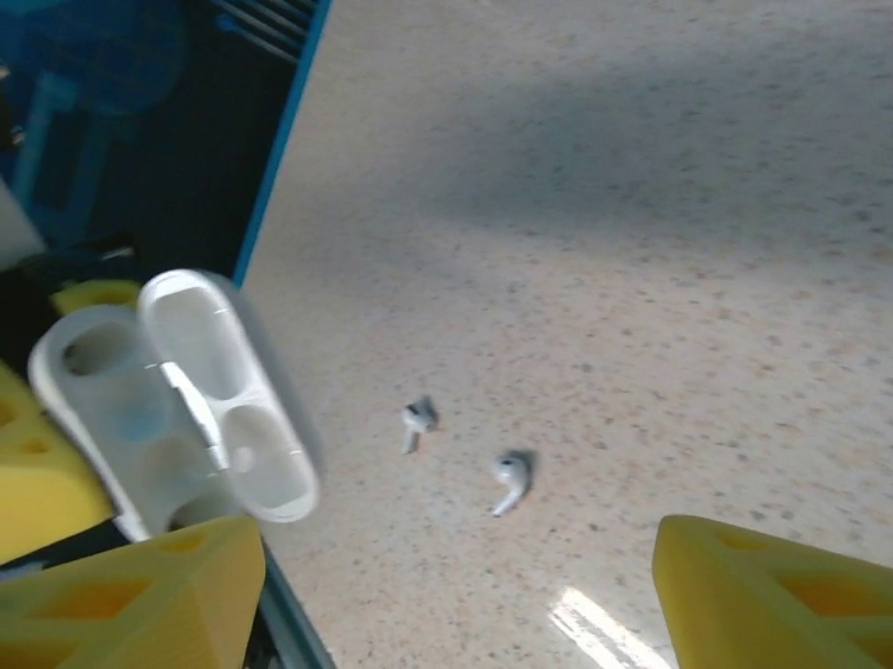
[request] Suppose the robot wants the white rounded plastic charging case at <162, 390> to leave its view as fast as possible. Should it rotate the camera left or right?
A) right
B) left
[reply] A
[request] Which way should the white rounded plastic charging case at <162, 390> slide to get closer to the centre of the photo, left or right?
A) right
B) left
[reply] A
